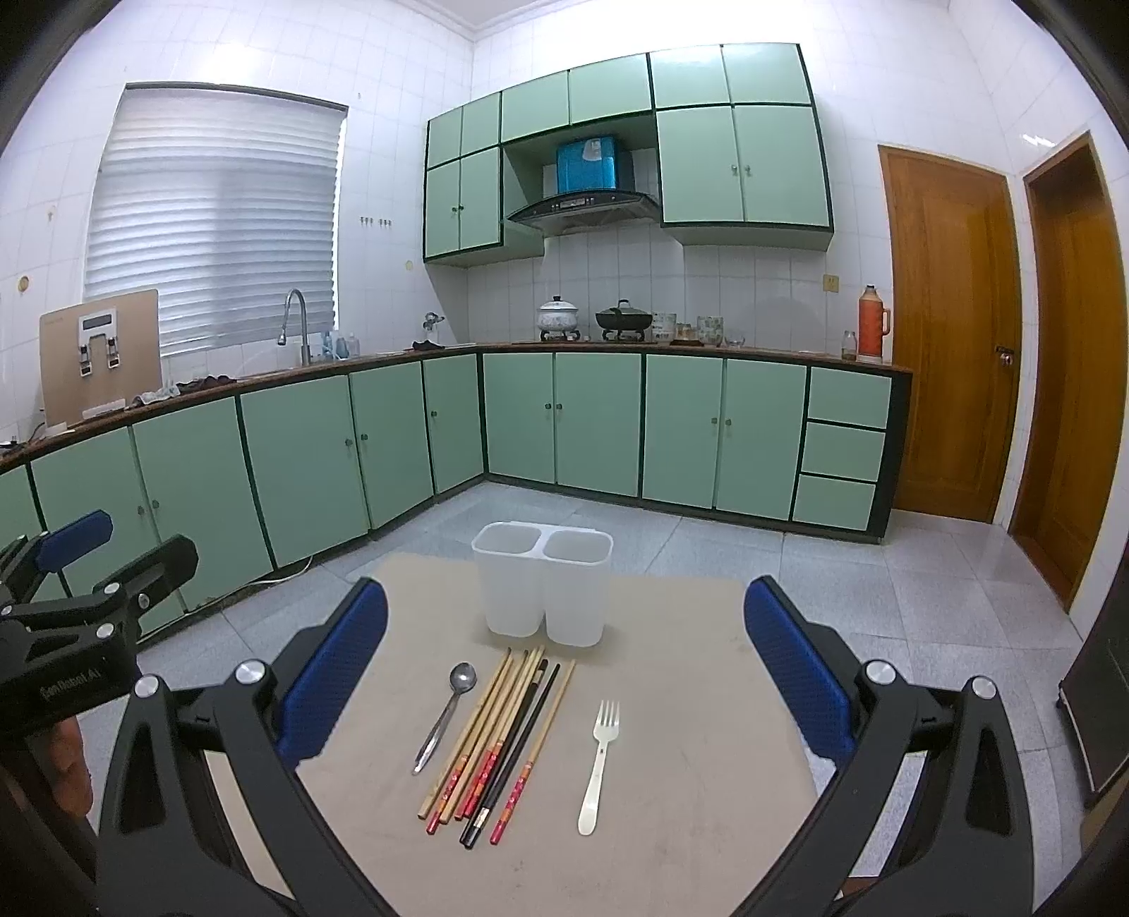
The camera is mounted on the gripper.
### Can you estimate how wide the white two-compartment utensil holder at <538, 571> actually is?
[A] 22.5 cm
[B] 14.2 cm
B

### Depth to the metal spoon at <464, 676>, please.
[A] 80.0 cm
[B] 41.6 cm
B

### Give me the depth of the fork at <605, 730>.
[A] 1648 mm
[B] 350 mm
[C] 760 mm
B

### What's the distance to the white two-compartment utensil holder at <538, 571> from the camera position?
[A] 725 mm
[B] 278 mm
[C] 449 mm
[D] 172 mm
C

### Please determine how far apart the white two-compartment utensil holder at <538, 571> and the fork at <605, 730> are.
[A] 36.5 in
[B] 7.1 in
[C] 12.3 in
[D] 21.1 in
B

